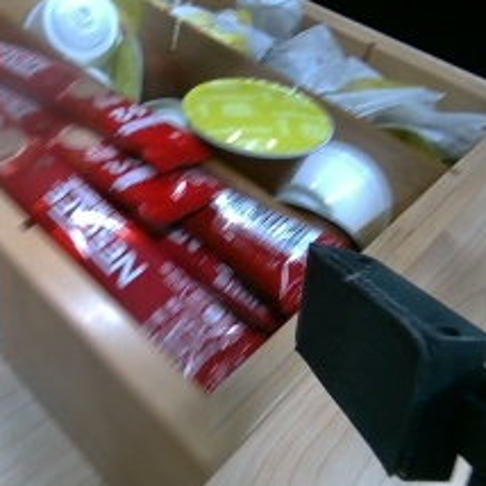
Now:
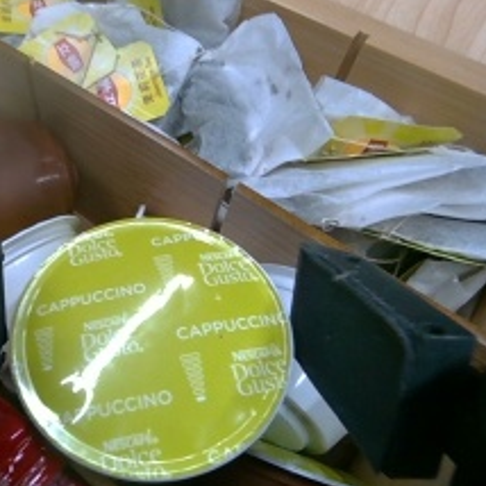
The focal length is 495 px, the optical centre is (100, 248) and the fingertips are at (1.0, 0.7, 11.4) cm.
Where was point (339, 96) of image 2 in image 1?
[360, 69]
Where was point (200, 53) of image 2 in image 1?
[274, 45]
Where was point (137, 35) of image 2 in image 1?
[234, 30]
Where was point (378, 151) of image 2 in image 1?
[380, 89]
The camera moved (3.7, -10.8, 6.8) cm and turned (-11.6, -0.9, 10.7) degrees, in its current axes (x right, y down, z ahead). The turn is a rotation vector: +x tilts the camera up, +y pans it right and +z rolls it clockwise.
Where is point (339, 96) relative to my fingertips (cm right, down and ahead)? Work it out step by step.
Match in image 1: (360, 69)
Lens distortion: small
Corrected for the turn = (360, 69) rotated by (11.6, 0.9, -10.7) degrees = (348, -111)
Parallax in y = -111 - 96 = -207 px
Pixels from centre = -111 - 248 = -359 px
Depth = (focal length * move down - pixels from centre * move ahead) / parallax = (495 * (-10.8) - (-359) * 6.8) / (-207) = (-5346 - (-2441.2)) / (-207) = -2904.8 / (-207) = 14.0 cm
Right of the camera = (x - centre x) * depth / focal length = (339 - 100) * 14.0 / 495 = 6.8 cm
Down from the camera = (y - centre y) * depth / focal length = (96 - 248) * 14.0 / 495 = -4.3 cm
From the fingertips = (right, down, depth) - fingertips = (6.8, -4.3, 14.0) - (1.0, 0.7, 11.4) = (5.8, -5.0, 2.6) cm
If I closed now, would that point be between the fingertips? no
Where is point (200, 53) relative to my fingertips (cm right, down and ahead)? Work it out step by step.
Match in image 1: (274, 45)
Lens distortion: small
Corrected for the turn = (274, 45) rotated by (11.6, 0.9, -10.7) degrees = (249, -121)
Parallax in y = -121 - 53 = -174 px
Pixels from centre = -121 - 248 = -369 px
Depth = (focal length * move down - pixels from centre * move ahead) / parallax = (495 * (-10.8) - (-369) * 6.8) / (-174) = (-5346 - (-2509.2)) / (-174) = -2836.8 / (-174) = 16.3 cm
Right of the camera = (x - centre x) * depth / focal length = (200 - 100) * 16.3 / 495 = 3.3 cm
Down from the camera = (y - centre y) * depth / focal length = (53 - 248) * 16.3 / 495 = -6.4 cm
From the fingertips = (right, down, depth) - fingertips = (3.3, -6.4, 16.3) - (1.0, 0.7, 11.4) = (2.3, -7.1, 4.9) cm
If I closed now, would that point be between the fingertips? no
